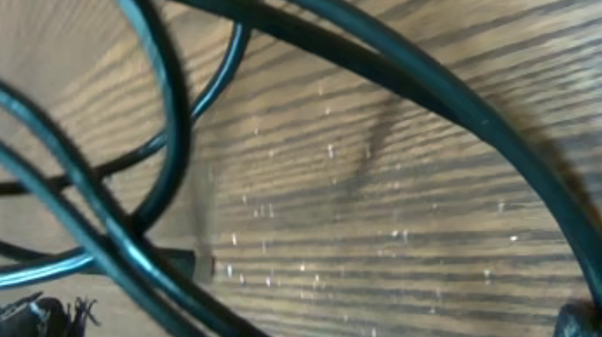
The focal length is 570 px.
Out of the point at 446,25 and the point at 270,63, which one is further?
the point at 270,63

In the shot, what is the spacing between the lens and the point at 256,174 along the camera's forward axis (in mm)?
168

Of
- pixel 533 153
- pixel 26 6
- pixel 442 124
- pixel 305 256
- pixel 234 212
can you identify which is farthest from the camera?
pixel 26 6

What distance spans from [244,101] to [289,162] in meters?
0.027

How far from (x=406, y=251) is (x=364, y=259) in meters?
0.013

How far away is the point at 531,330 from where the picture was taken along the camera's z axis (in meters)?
0.105

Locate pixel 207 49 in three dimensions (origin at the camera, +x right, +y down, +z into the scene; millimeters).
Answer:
(-30, -39, 183)

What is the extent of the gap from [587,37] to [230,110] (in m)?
0.110

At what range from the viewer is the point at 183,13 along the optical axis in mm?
194

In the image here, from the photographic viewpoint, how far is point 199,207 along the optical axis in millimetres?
194

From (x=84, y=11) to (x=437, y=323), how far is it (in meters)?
0.222

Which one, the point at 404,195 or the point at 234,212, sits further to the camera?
the point at 234,212

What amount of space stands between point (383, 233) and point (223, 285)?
2.91 inches

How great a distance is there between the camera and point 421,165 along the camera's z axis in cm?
12.1

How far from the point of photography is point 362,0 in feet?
0.426

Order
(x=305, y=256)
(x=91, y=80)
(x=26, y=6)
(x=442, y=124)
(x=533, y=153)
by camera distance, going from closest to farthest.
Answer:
(x=533, y=153) → (x=442, y=124) → (x=305, y=256) → (x=91, y=80) → (x=26, y=6)

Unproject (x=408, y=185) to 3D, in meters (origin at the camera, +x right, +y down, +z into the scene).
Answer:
(0.024, 0.003, 0.124)

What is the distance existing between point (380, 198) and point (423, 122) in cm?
2.2

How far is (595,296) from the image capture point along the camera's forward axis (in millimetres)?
91

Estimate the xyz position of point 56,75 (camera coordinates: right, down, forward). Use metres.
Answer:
(-0.129, -0.050, 0.300)

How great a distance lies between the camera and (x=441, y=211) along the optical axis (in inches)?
4.66

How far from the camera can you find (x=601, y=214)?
0.093 meters

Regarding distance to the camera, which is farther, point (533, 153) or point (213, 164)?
point (213, 164)
